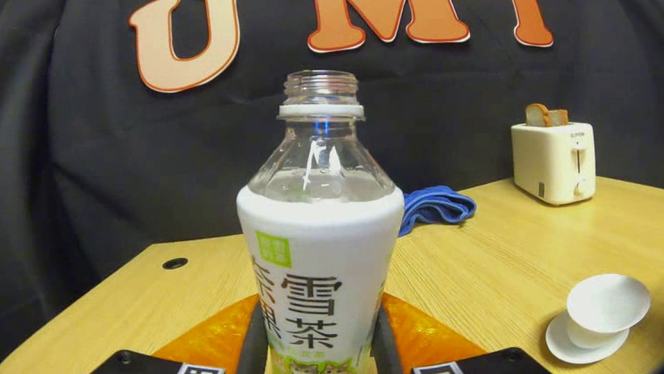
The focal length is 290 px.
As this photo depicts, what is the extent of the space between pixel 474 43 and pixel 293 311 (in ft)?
2.196

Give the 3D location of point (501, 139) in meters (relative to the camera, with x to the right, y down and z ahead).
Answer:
(0.395, -0.118, 0.570)

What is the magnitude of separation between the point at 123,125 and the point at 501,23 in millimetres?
914

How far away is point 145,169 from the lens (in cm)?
51.9

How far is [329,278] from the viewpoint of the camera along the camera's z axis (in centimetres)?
7.9

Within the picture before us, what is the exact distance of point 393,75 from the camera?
0.503 m

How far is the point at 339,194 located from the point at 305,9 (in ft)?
1.789

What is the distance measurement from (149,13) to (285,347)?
0.758 meters

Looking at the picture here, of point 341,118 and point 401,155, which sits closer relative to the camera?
point 341,118

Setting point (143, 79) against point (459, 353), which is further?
point (143, 79)

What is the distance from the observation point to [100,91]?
0.467 m

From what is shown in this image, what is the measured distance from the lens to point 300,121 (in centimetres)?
8.5

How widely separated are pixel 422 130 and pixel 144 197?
2.044 ft

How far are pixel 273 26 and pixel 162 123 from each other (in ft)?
1.038

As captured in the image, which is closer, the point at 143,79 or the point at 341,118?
the point at 341,118

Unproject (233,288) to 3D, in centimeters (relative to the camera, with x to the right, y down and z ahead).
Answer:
(-13.7, 16.6, 36.5)

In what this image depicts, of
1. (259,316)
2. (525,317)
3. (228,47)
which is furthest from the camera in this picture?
(228,47)

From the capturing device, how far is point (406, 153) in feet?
1.844

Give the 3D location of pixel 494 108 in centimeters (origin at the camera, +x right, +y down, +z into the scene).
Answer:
(37.2, -19.6, 55.0)

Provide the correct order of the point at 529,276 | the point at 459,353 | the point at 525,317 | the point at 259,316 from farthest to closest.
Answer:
the point at 529,276, the point at 525,317, the point at 259,316, the point at 459,353

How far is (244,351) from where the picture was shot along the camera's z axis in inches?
3.26

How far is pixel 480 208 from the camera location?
1.576 feet

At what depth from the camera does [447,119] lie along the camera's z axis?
0.548 m
